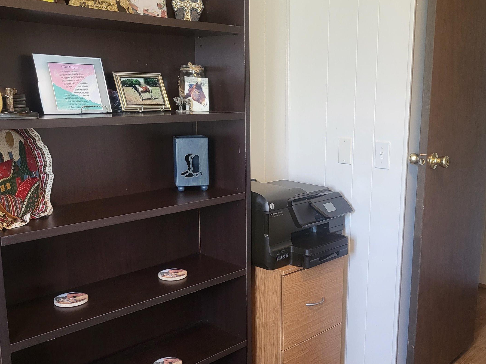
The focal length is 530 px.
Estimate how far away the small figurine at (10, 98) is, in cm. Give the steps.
Edges: (11, 87), (8, 112)
Real span ≈ 6.6 cm
Span in the image = √((11 − 8)² + (112 − 87)²) = 25 px
Depth = focal length × real span ÷ span in the image = 530 × 6.6 ÷ 25 = 139.9 cm
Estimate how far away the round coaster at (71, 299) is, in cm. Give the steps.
Edges: (53, 301), (88, 297)
Real span ≈ 11.4 cm
Span in the image = √((88 − 53)² + (301 − 297)²) = 35 px
Depth = focal length × real span ÷ span in the image = 530 × 11.4 ÷ 35 = 172.6 cm
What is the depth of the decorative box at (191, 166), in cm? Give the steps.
Edges: (180, 135), (181, 191)
Real span ≈ 21.4 cm
Span in the image = √((181 − 180)² + (191 − 135)²) = 56 px
Depth = focal length × real span ÷ span in the image = 530 × 21.4 ÷ 56 = 202.5 cm
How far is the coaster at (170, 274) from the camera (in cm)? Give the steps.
Edges: (157, 274), (187, 274)
Real span ≈ 11.0 cm
Span in the image = 187 − 157 = 30 px
Depth = focal length × real span ÷ span in the image = 530 × 11.0 ÷ 30 = 194.3 cm
